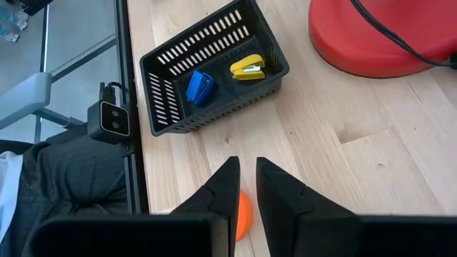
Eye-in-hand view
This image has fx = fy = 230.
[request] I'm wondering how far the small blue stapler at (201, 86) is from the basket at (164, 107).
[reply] ~2.0 in
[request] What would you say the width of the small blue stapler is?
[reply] ~1.1 in
